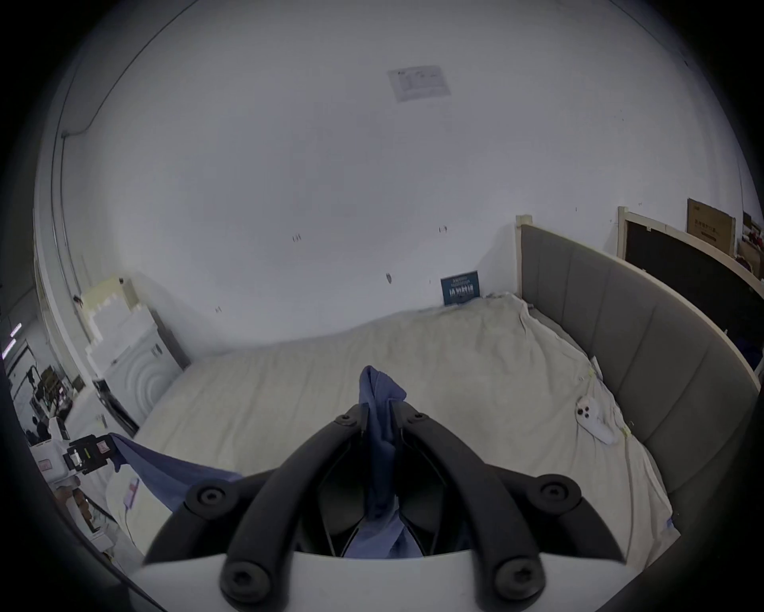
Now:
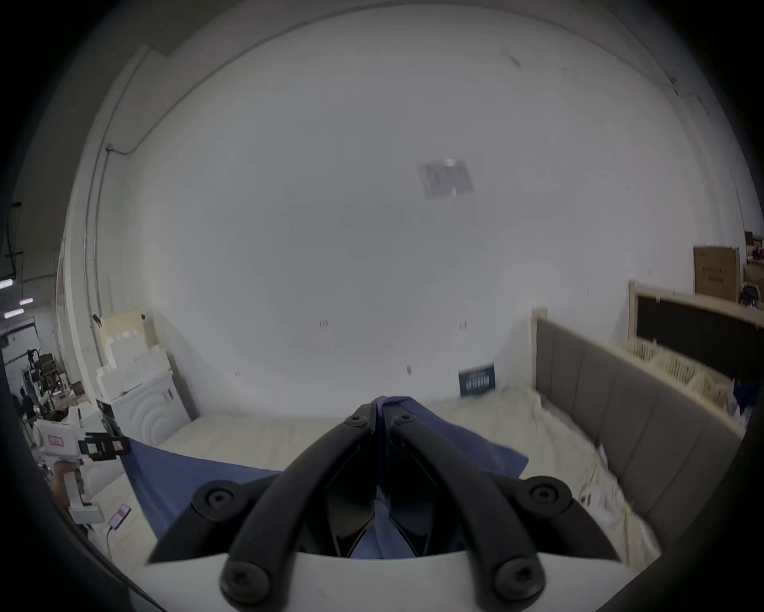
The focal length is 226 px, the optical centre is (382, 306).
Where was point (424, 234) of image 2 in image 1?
[397, 136]
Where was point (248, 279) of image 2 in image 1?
[216, 208]
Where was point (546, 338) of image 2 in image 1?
[531, 242]
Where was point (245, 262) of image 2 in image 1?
[211, 192]
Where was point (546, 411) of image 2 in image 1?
[534, 319]
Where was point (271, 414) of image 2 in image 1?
[256, 344]
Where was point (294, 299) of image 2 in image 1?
[264, 218]
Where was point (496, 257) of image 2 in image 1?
[476, 161]
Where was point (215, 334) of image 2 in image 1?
[191, 274]
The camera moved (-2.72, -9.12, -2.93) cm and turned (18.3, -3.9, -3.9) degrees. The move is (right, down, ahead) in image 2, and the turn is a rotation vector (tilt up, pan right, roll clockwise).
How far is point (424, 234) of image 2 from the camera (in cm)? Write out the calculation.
In image 1: (397, 136)
Lens distortion: too large to triangulate
Depth by eye ≈ 90.7 cm
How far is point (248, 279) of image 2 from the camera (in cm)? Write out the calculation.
In image 1: (216, 208)
Lens distortion: too large to triangulate
Depth by eye ≈ 101.0 cm
